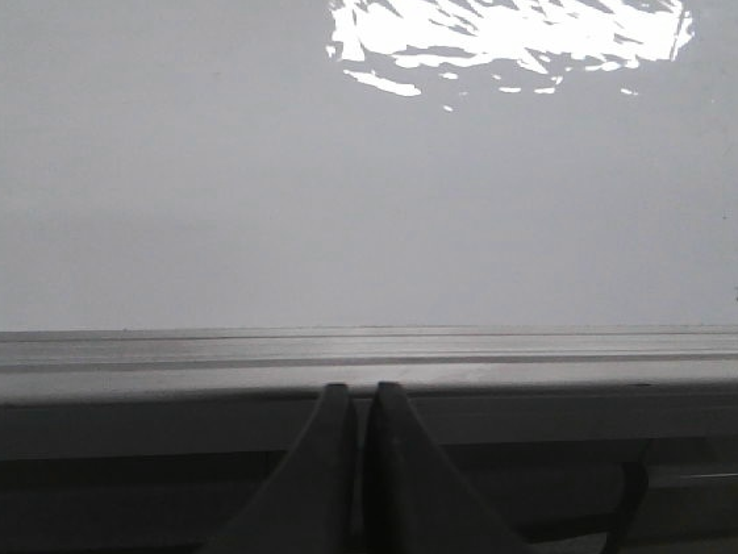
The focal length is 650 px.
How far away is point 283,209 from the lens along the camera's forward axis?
0.19m

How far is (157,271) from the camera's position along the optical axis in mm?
181

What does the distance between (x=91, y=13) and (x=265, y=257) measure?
0.09 metres

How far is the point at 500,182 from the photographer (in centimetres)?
19.8

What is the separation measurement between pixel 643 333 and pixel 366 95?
0.11m

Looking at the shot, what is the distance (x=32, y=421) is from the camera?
165mm

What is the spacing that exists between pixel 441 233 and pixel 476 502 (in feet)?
0.40

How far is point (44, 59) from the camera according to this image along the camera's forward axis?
0.18m

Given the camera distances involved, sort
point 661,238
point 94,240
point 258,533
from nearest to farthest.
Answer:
point 258,533, point 94,240, point 661,238

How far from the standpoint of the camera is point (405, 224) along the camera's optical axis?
0.632ft

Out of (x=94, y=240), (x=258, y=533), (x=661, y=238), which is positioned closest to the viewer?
(x=258, y=533)

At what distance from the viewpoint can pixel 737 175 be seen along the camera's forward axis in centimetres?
21.0

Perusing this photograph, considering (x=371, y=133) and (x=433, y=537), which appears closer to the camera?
(x=433, y=537)

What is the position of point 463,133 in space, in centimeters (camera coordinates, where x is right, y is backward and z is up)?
(2.9, -19.8, 4.4)

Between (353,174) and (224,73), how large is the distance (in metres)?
0.05

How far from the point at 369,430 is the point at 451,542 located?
36mm

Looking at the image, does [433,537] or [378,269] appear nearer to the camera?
[433,537]

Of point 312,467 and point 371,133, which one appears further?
point 371,133

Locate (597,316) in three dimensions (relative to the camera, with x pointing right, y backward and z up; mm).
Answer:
(69, -198, -12)

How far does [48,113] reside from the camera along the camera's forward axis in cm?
18.0

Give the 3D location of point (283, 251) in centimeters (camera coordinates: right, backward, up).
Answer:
(-2.5, -18.7, 0.7)

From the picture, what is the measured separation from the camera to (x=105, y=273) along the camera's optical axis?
0.588 ft

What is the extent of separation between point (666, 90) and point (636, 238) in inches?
2.00
